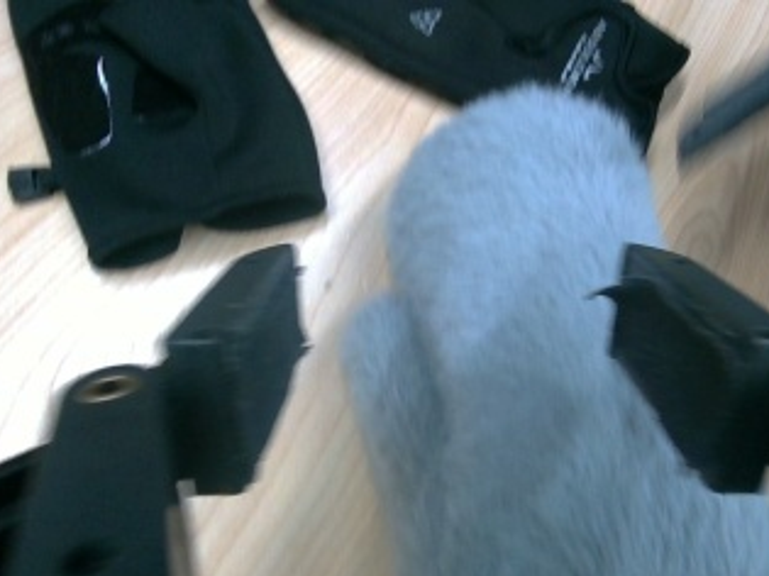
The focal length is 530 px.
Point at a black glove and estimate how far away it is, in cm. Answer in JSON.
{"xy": [176, 128], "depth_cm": 19.7}
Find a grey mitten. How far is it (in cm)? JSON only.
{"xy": [504, 384], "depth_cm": 13.1}
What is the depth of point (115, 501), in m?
0.05
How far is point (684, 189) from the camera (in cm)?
24.4
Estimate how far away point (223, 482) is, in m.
0.08
